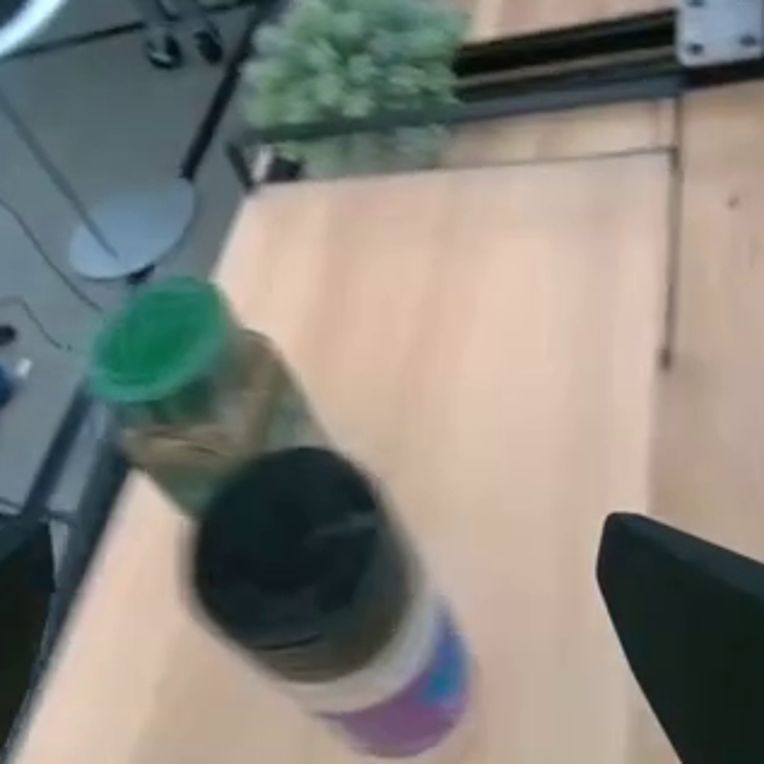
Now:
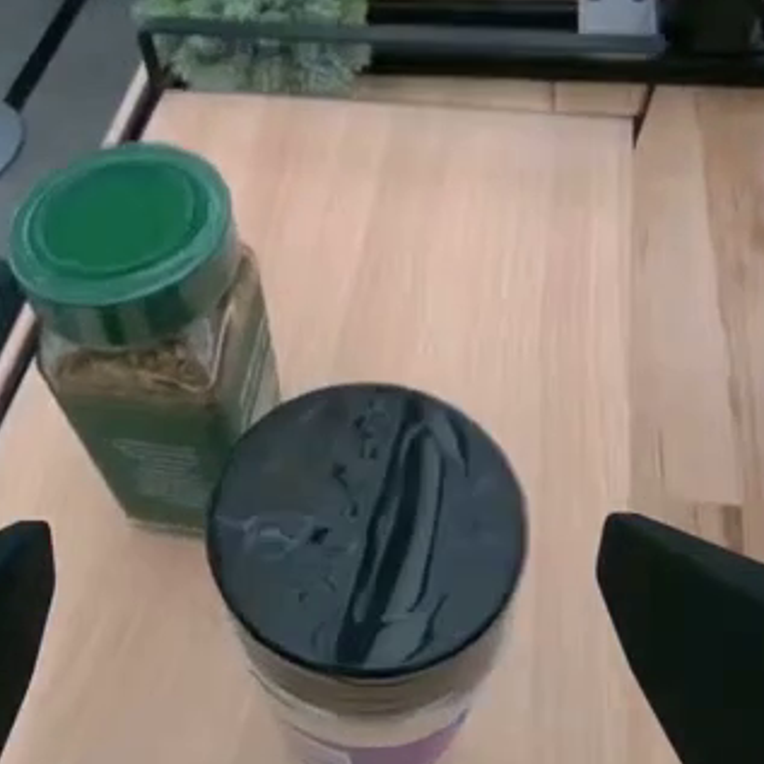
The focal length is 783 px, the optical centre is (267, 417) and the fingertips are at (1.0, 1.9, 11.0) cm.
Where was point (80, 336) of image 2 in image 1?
[138, 423]
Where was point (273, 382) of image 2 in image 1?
[315, 437]
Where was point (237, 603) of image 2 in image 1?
[217, 612]
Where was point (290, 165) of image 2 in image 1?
[356, 244]
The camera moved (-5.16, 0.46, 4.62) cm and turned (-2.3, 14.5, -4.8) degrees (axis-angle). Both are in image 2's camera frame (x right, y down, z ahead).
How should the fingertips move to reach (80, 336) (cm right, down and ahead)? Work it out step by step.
Match in image 1: (138, 423)
Lens distortion: small
With the camera's turn undone = (138, 423) rotated by (2.3, -14.5, 4.8) degrees = (-78, 370)
Parallax in x = -78 - 80 = -158 px
Pixels from centre = -78 - 267 = -345 px
Depth = (focal length · move right - pixels from centre · move ahead) / parallax = (783 · (-5.16) - (-345) · 4.62) / (-158) = (-4040.28 - (-1593.9)) / (-158) = -2446.38 / (-158) = 15.5 cm
Right of the camera = (x - centre x) · depth / focal length = (80 - 267) · 15.5 / 783 = -3.7 cm
Down from the camera = (y - centre y) · depth / focal length = (336 - 417) · 15.5 / 783 = -1.6 cm
Offset = (right, down, depth) - fingertips = (-3.7, -1.6, 15.5) - (1.0, 1.9, 11.0) = (-4.7, -3.5, 4.5) cm
Between the fingers? no
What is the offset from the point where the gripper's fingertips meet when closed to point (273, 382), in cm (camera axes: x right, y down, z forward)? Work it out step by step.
Match in image 1: (315, 437)
Lens distortion: small
With the camera's turn undone = (315, 437) rotated by (2.3, -14.5, 4.8) degrees = (115, 401)
Parallax in x = 115 - 273 = -158 px
Pixels from centre = 115 - 267 = -152 px
Depth = (focal length · move right - pixels from centre · move ahead) / parallax = (783 · (-5.16) - (-152) · 4.62) / (-158) = (-4040.28 - (-702.24)) / (-158) = -3338.04 / (-158) = 21.1 cm
Right of the camera = (x - centre x) · depth / focal length = (273 - 267) · 21.1 / 783 = 0.2 cm
Down from the camera = (y - centre y) · depth / focal length = (382 - 417) · 21.1 / 783 = -0.9 cm
Offset = (right, down, depth) - fingertips = (0.2, -0.9, 21.1) - (1.0, 1.9, 11.0) = (-0.8, -2.8, 10.1) cm
Between the fingers? no
